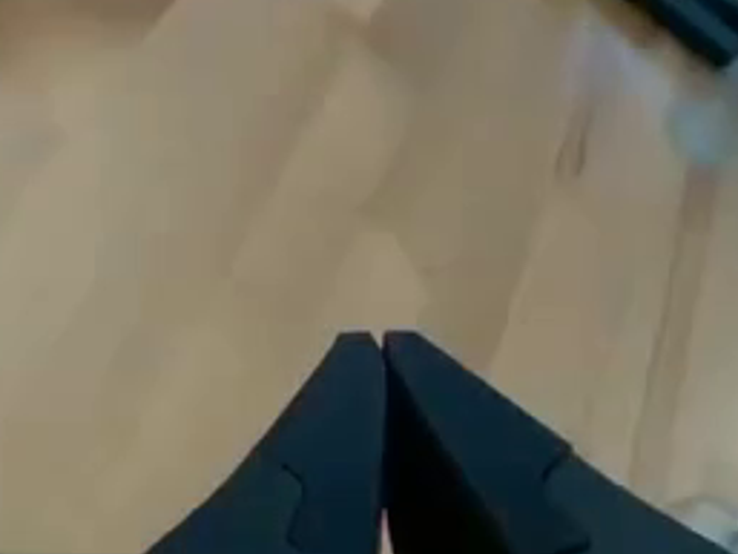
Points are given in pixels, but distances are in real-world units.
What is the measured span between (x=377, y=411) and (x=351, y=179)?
399 millimetres

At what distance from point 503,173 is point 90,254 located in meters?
0.251

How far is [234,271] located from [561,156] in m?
0.242

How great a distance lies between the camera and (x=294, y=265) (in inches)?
17.32

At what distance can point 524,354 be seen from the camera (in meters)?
0.495

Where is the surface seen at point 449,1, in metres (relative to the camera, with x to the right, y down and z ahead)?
(0.049, -0.171, 0.571)

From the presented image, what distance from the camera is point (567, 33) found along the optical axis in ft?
2.044

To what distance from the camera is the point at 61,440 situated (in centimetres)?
35.4

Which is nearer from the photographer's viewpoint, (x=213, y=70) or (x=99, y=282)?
(x=99, y=282)

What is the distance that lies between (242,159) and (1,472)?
18.4cm

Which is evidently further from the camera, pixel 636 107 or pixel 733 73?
pixel 733 73

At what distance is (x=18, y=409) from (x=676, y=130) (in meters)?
0.476

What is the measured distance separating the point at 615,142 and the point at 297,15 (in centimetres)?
22.8

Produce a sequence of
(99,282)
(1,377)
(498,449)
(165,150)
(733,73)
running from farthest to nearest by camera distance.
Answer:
(733,73) → (165,150) → (99,282) → (1,377) → (498,449)

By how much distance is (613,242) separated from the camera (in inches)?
22.24

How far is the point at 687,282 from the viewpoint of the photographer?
23.15 inches

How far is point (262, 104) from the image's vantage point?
46.5cm

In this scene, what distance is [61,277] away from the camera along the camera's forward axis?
0.377m

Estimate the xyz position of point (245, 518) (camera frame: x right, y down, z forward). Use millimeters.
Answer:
(-9, 16, 64)

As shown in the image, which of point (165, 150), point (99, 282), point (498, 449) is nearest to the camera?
point (498, 449)

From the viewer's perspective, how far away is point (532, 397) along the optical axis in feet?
1.600

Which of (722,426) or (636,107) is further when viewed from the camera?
(636,107)

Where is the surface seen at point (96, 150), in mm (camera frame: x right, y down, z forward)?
(-123, -57, 406)
